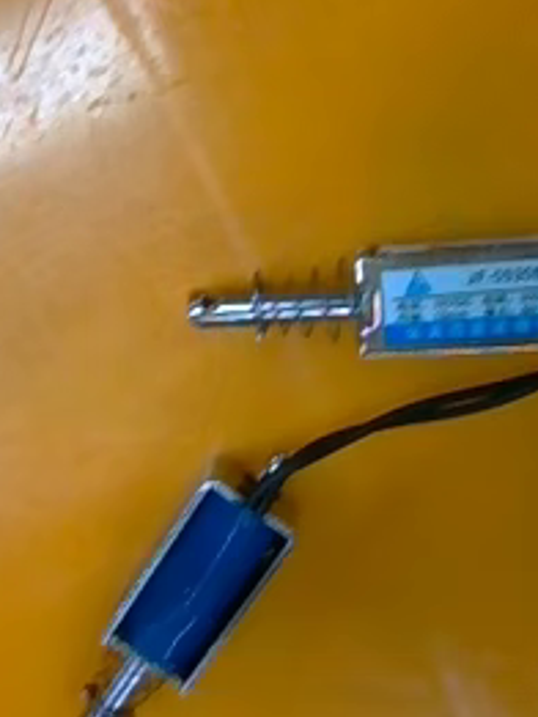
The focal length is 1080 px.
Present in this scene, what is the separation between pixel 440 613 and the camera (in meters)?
0.167

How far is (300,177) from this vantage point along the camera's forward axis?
0.155 m

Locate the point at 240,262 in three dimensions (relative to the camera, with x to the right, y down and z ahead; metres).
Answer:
(-0.004, -0.014, 0.158)

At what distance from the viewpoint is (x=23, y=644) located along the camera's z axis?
0.564 ft

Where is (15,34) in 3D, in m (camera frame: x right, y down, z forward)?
(-0.037, -0.047, 0.153)

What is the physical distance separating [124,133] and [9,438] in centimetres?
5.0

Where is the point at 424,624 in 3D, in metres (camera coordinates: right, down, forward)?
(0.023, 0.041, 0.168)

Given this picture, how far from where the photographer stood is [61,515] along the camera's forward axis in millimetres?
167

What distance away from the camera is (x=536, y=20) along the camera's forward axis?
0.490 feet

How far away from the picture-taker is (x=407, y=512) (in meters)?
0.164

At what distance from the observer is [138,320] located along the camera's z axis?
6.31 inches

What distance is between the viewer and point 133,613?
157mm

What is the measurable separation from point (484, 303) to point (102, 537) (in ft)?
0.226

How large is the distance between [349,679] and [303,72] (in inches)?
3.64

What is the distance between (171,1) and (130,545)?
0.081 meters

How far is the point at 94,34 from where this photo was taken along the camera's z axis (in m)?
0.152
